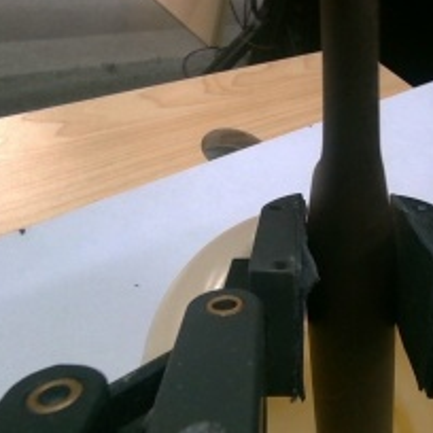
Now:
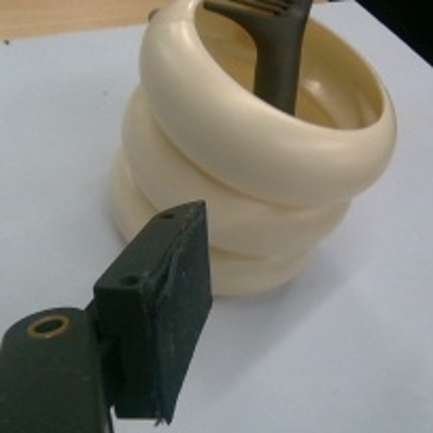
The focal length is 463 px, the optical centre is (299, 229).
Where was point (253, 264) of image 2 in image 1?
out of view
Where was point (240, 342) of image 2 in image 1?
out of view
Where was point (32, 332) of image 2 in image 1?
on the gripper
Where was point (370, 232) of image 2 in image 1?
out of view
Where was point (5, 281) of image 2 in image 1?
out of view
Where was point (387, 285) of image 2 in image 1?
out of view
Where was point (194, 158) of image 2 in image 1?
out of view
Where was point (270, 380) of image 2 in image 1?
out of view
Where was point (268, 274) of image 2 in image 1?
out of view
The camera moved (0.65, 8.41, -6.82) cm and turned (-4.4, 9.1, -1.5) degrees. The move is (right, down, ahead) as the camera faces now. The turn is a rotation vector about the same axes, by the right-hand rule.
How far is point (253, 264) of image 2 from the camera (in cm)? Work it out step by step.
In image 1: out of view, so can't triangulate
Estimated depth ≈ 19.3 cm
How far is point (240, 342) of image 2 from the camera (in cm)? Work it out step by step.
In image 1: out of view, so can't triangulate
Estimated depth ≈ 20.3 cm
